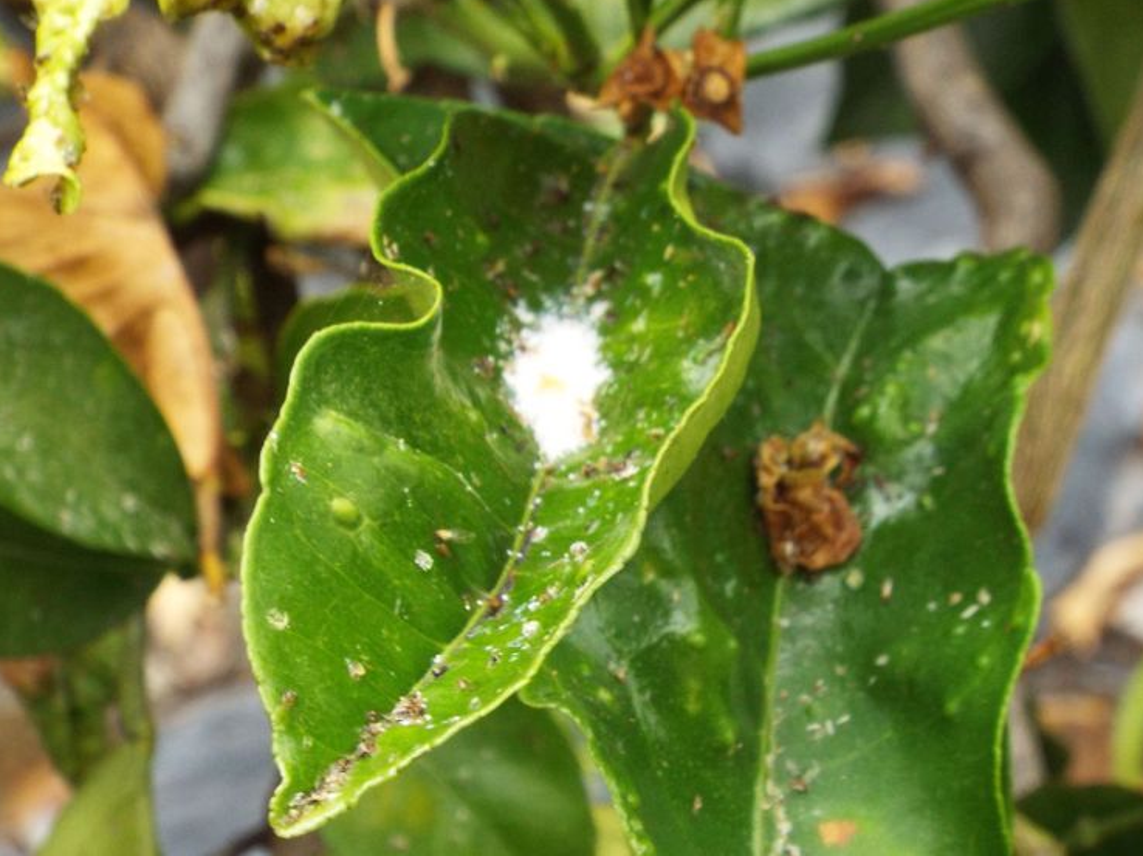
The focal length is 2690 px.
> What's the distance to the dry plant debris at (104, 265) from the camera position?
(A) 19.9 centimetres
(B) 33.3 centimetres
(B) 33.3 centimetres
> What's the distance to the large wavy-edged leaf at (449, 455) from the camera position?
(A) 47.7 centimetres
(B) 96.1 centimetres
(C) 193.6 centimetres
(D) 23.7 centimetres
(D) 23.7 centimetres
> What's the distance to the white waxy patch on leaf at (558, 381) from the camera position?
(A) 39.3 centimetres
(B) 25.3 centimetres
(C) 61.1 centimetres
(B) 25.3 centimetres
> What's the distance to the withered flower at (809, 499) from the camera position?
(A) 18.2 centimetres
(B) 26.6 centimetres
(B) 26.6 centimetres
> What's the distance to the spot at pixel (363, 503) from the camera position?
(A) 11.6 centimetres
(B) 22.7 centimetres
(B) 22.7 centimetres
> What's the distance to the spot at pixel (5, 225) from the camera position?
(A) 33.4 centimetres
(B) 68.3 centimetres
(A) 33.4 centimetres
